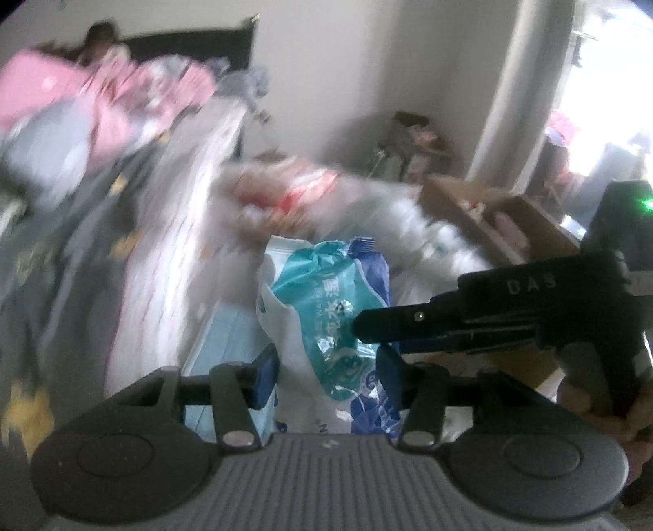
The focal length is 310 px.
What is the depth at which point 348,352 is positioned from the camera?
14.4 cm

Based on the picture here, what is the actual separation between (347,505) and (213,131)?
2.812ft

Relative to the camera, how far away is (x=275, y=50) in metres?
1.473

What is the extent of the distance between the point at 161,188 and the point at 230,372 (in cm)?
43.1

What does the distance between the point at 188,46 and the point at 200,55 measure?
0.115m

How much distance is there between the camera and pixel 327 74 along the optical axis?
1633 millimetres

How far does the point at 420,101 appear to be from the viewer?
1.831 metres

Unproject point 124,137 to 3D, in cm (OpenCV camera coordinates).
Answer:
(-44.8, -30.6, 49.5)

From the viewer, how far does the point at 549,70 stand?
1.114 m

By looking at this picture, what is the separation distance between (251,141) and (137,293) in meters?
1.913

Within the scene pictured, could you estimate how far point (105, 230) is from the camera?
336 mm

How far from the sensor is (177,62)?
0.804 m

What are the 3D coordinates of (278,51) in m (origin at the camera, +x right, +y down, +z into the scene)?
(-0.327, -1.398, 1.478)

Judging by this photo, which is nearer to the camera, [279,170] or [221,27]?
[279,170]

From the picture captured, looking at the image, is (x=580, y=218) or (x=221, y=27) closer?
(x=221, y=27)

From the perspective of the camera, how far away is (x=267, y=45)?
4.725ft

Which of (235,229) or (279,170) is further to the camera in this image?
(279,170)
